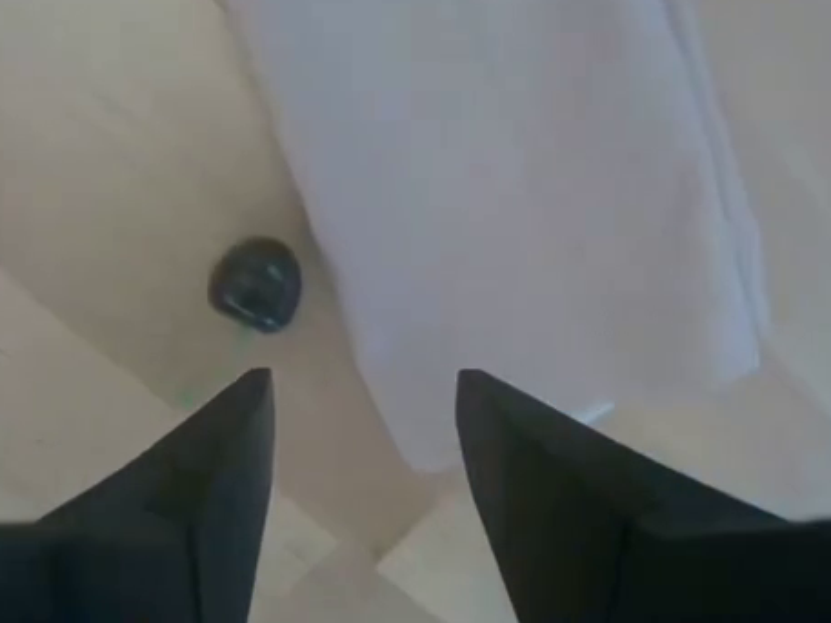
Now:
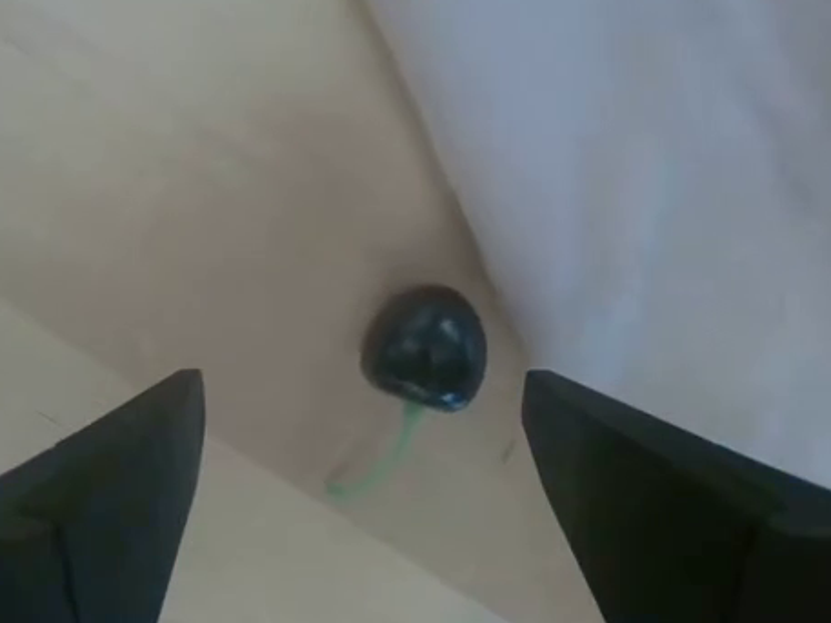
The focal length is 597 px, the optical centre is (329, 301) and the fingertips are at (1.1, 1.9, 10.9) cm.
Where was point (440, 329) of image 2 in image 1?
[268, 272]
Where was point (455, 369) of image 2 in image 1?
[276, 301]
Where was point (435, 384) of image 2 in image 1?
[261, 311]
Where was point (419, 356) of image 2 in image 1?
[250, 290]
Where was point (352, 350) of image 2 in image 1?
[203, 279]
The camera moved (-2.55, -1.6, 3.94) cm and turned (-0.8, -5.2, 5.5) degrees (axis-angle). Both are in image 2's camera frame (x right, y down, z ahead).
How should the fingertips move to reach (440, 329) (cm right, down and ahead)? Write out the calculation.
Same point in image 1: (268, 272)
Lens distortion: small
Corrected for the turn = (268, 272) rotated by (0.8, 5.2, -5.5) degrees = (319, 267)
Parallax in x = 319 - 440 = -121 px
Pixels from centre = 319 - 329 = -10 px
Depth = (focal length * move right - pixels from centre * move ahead) / parallax = (597 * (-2.55) - (-10) * 3.94) / (-121) = (-1522.35 - (-39.4)) / (-121) = -1482.95 / (-121) = 12.3 cm
Right of the camera = (x - centre x) * depth / focal length = (440 - 329) * 12.3 / 597 = 2.3 cm
Down from the camera = (y - centre y) * depth / focal length = (329 - 301) * 12.3 / 597 = 0.6 cm
From the fingertips = (right, down, depth) - fingertips = (2.3, 0.6, 12.3) - (1.1, 1.9, 10.9) = (1.2, -1.3, 1.4) cm
Between the fingers? no
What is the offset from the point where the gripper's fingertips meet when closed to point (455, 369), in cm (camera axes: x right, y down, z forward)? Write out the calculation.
Same point in image 1: (276, 301)
Lens distortion: small
Corrected for the turn = (276, 301) rotated by (0.8, 5.2, -5.5) degrees = (330, 295)
Parallax in x = 330 - 455 = -125 px
Pixels from centre = 330 - 329 = 1 px
Depth = (focal length * move right - pixels from centre * move ahead) / parallax = (597 * (-2.55) - 1 * 3.94) / (-125) = (-1522.35 - 3.94) / (-125) = -1526.29 / (-125) = 12.2 cm
Right of the camera = (x - centre x) * depth / focal length = (455 - 329) * 12.2 / 597 = 2.6 cm
Down from the camera = (y - centre y) * depth / focal length = (369 - 301) * 12.2 / 597 = 1.4 cm
From the fingertips = (right, down, depth) - fingertips = (2.6, 1.4, 12.2) - (1.1, 1.9, 10.9) = (1.5, -0.5, 1.3) cm
Between the fingers? maybe
